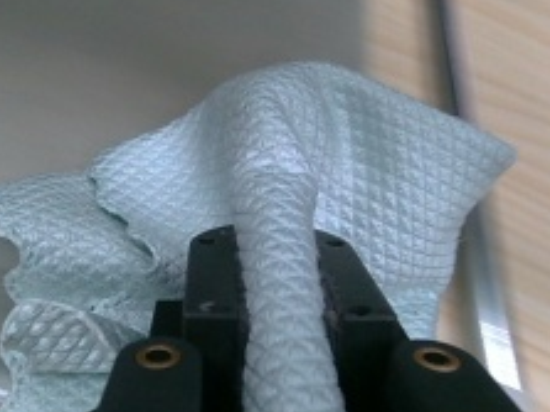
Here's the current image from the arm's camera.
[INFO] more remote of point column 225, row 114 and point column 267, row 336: Point column 225, row 114
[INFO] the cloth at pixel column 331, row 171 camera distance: 101 millimetres
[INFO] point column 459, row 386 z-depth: 63 millimetres
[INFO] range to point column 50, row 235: 92 millimetres
